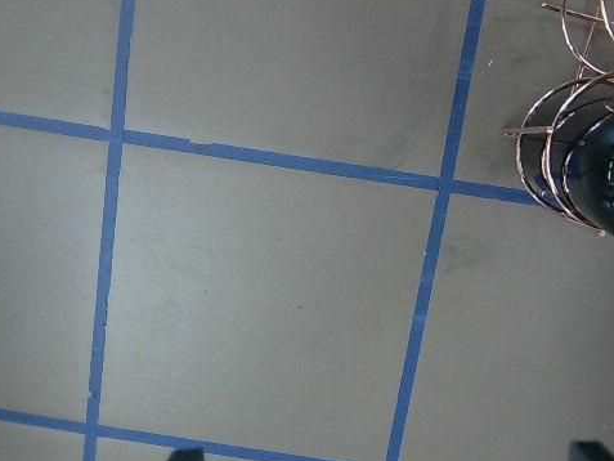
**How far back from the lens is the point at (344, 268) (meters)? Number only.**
0.45

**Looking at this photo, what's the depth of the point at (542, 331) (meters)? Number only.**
0.45

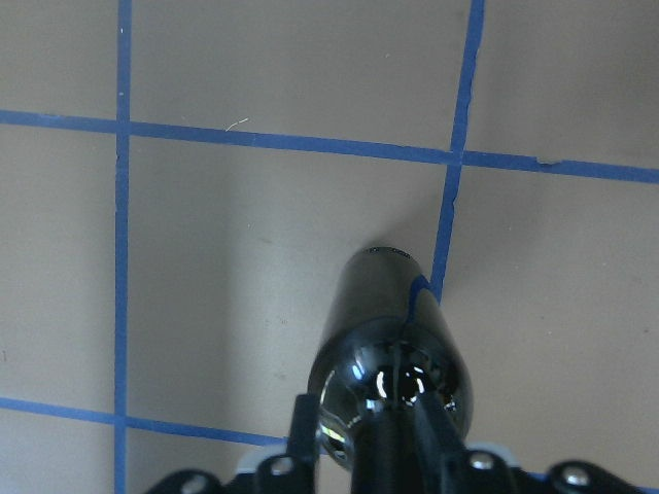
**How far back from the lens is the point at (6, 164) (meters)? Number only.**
0.36

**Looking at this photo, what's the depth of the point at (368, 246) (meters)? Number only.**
0.35

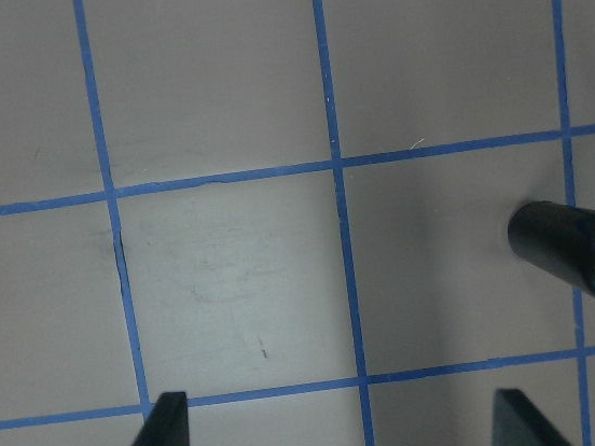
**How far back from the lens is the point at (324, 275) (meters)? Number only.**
0.53

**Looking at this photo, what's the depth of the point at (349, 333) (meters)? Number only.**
0.54

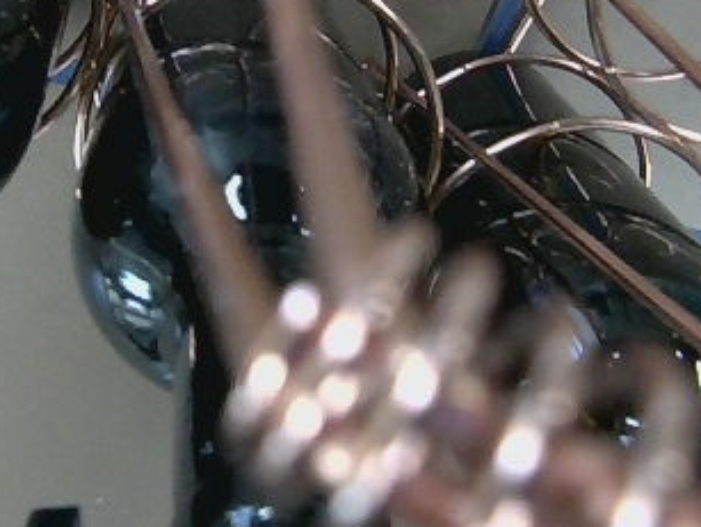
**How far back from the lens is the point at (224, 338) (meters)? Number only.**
0.17

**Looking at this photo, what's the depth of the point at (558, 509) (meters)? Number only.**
0.14

